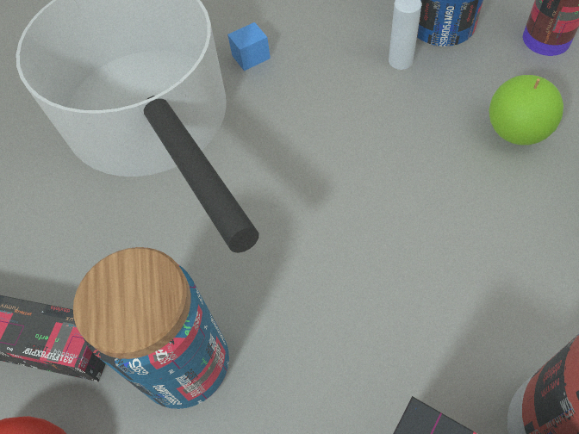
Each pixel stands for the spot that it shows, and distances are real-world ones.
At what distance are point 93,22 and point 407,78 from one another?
32.1cm

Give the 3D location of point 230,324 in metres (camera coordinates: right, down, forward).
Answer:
(-0.048, 0.088, 0.474)

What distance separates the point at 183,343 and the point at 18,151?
0.341 m

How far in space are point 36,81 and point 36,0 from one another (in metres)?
0.215

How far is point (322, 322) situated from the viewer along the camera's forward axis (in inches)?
18.43

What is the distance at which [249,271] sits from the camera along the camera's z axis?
0.496 m

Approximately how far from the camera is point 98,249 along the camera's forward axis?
0.518m

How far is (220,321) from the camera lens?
18.72 inches

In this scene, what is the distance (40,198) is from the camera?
550 mm

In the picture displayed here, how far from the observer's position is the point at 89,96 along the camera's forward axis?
60.5 centimetres

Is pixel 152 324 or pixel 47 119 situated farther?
pixel 47 119

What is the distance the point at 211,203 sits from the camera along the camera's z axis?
1.292ft

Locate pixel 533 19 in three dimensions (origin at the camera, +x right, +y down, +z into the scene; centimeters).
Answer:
(24.9, -20.2, 57.7)

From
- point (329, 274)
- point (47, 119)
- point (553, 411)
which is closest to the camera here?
point (553, 411)

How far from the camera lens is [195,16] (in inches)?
22.01

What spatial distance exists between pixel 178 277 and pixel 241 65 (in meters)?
0.332
